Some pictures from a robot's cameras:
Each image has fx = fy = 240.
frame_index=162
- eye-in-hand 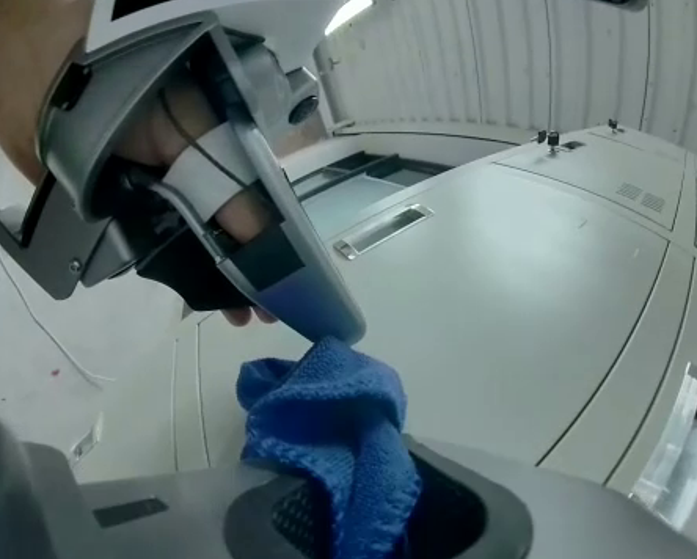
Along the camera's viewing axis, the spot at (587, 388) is 7.7 cm out.
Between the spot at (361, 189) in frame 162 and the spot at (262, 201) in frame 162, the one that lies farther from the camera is the spot at (361, 189) in frame 162.
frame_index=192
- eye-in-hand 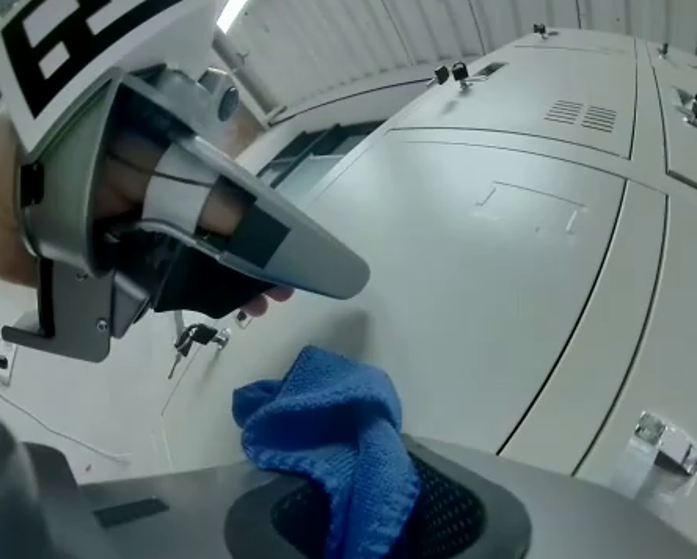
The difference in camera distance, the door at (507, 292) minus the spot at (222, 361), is -9.8 cm.
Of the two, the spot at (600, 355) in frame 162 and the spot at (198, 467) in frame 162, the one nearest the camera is the spot at (600, 355) in frame 162.
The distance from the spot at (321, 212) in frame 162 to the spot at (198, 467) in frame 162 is 258.7 cm.
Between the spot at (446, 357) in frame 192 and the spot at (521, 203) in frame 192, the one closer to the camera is the spot at (446, 357) in frame 192.
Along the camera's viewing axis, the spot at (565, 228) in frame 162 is 16.6 cm out.
